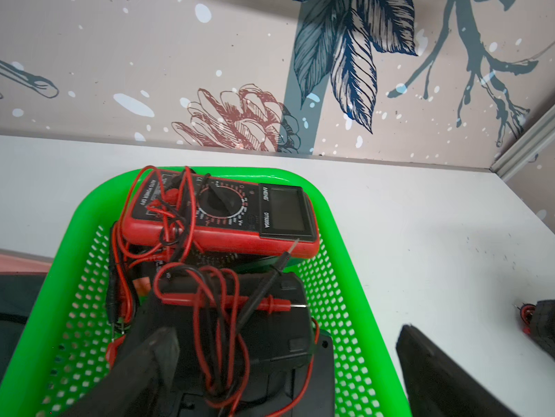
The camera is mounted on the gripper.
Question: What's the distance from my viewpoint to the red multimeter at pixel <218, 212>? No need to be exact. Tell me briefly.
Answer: About 9 inches.

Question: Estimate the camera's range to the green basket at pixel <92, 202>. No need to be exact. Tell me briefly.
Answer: 10 inches.

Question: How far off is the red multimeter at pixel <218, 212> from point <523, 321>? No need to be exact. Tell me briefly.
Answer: approx 19 inches

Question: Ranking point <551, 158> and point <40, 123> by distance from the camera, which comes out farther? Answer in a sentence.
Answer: The farther one is point <551, 158>.

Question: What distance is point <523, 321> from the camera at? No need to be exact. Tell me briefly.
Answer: Depth: 14 inches.

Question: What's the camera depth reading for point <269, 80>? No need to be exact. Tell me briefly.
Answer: Roughly 18 inches from the viewpoint.

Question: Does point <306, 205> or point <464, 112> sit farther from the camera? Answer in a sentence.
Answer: Point <464, 112> sits farther back.

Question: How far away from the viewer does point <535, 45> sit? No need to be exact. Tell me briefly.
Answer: Somewhere near 18 inches.

